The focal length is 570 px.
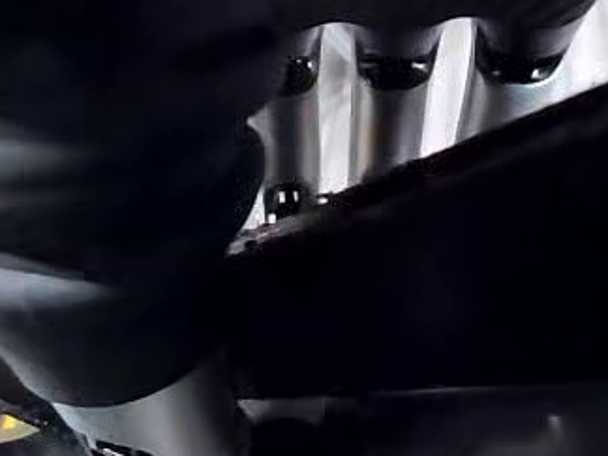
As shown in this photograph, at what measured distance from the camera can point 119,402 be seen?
0.248 ft

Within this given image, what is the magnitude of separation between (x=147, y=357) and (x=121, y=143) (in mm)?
30

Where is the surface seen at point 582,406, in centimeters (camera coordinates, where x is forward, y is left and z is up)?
(7.6, -3.9, -2.5)

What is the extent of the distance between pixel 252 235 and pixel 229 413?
37 mm

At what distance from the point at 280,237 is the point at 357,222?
0.048 ft

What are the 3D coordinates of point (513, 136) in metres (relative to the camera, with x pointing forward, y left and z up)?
(0.080, -0.028, 0.012)

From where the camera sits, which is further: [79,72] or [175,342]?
[175,342]

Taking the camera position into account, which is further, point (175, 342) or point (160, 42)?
point (175, 342)

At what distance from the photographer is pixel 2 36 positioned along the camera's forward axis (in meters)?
0.041

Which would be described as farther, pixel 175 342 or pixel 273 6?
pixel 175 342

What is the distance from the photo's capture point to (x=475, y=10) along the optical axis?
0.266 feet

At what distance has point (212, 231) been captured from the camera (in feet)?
0.185

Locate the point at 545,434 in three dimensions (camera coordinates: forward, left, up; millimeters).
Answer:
(76, -34, -29)

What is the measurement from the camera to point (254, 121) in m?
0.143

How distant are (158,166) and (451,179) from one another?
0.048 m

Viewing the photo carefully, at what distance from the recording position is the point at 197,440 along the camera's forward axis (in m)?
0.082

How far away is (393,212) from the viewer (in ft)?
0.300

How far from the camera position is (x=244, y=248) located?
0.346 feet

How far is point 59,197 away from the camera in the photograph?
0.178ft
